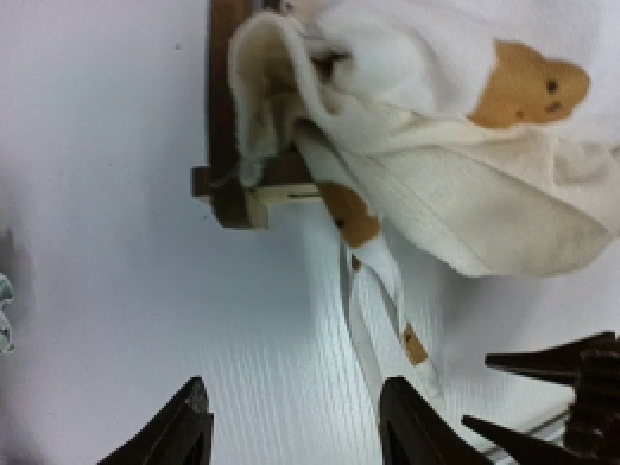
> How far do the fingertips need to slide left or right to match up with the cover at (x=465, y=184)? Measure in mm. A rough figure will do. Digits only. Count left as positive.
-50
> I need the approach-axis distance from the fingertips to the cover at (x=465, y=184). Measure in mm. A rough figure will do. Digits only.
25
